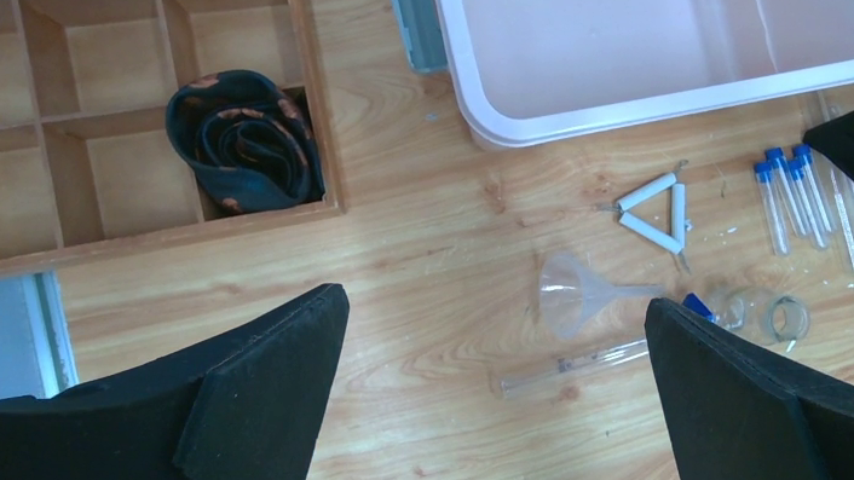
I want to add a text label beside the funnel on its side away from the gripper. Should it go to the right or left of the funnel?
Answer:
Right.
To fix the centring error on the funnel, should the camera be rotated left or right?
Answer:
Right.
